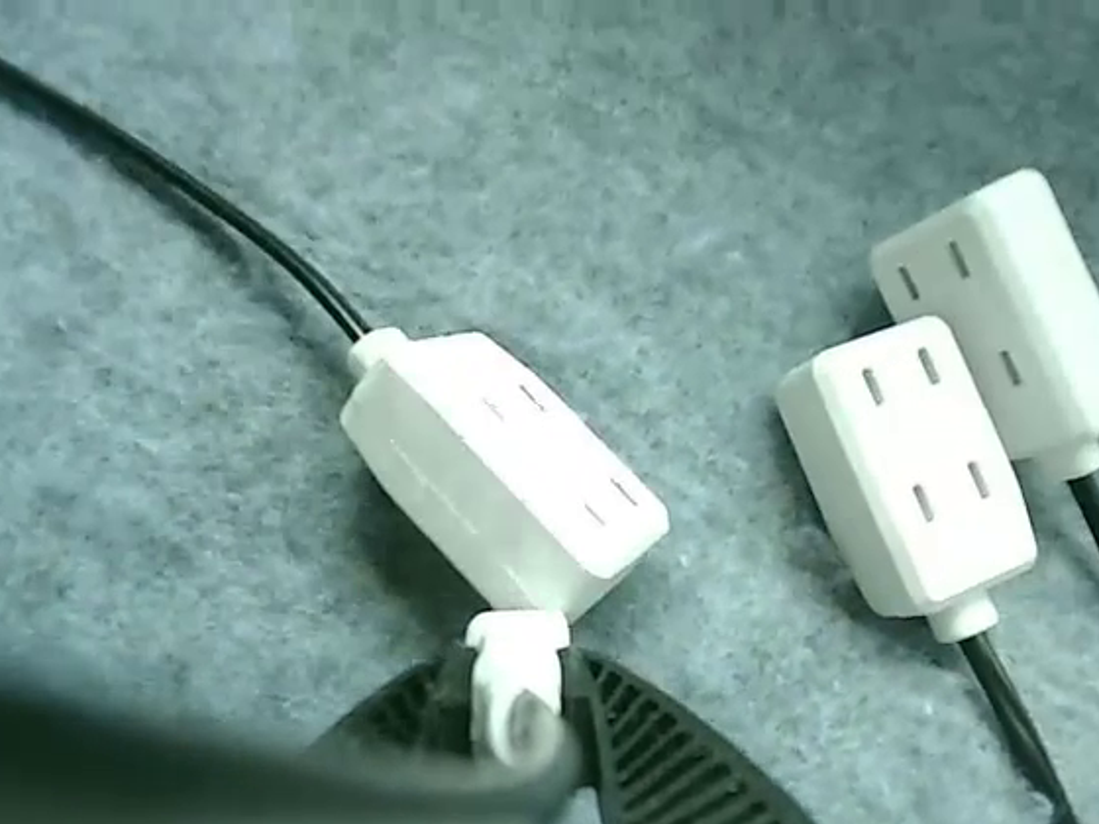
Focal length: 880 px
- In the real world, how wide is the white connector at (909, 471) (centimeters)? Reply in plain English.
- The width of the white connector at (909, 471) is 3.2 centimeters.
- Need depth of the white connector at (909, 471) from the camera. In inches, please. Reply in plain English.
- From where the picture was taken, the white connector at (909, 471) is about 5.8 inches away.
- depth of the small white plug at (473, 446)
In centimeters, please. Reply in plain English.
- The small white plug at (473, 446) is at a depth of 12.7 centimeters.
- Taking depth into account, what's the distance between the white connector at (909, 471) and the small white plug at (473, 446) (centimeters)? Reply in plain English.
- The straight-line distance between the white connector at (909, 471) and the small white plug at (473, 446) is 7.2 centimeters.
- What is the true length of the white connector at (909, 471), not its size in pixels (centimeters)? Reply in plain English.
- The longest side of the white connector at (909, 471) is approximately 5.5 centimeters.
